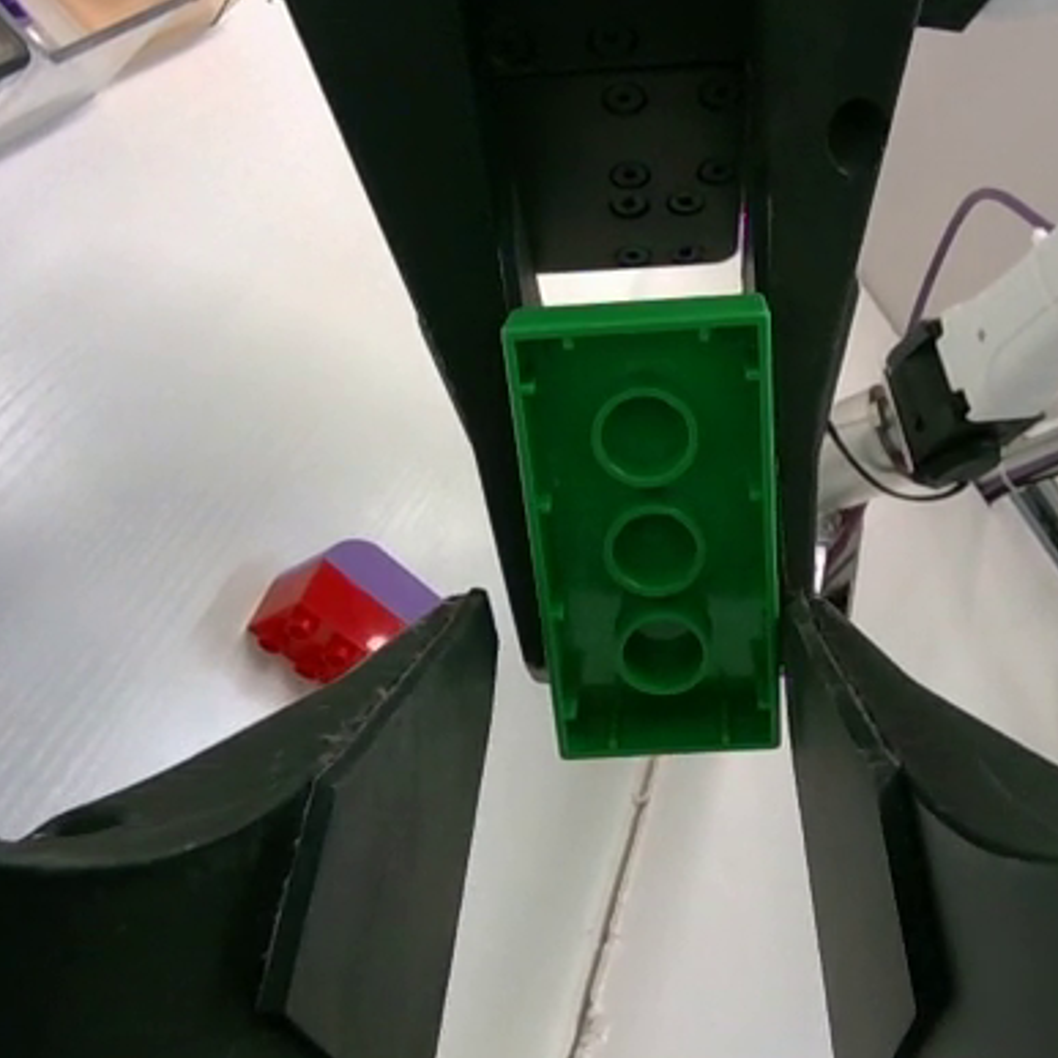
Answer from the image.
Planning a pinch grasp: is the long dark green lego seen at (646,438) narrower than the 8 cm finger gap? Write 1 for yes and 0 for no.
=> 1
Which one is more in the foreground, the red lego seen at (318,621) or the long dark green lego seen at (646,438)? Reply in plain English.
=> Between the long dark green lego seen at (646,438) and the red lego seen at (318,621), the nearer to the camera turns out to be the long dark green lego.
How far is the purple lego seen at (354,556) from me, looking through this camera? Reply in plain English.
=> The purple lego seen at (354,556) lies at roughly 36.8 cm from the camera.
